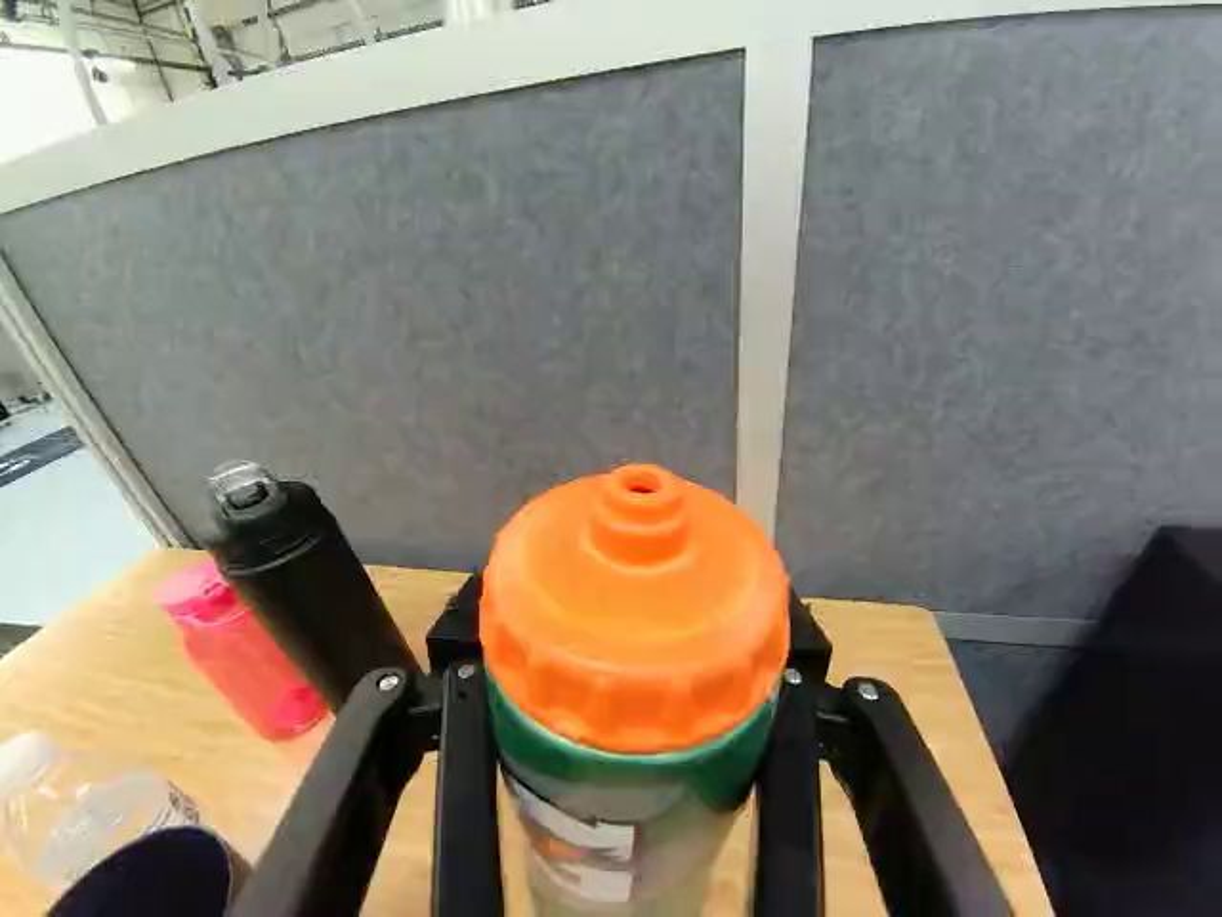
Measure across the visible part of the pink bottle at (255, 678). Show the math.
Real span ≈ 17.7 cm
Endpoints: (172, 577), (302, 735)
Apparent span = √((302 - 172)² + (735 - 577)²) = 205 px
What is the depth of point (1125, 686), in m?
0.411
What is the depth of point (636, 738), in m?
0.081
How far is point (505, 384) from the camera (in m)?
0.454
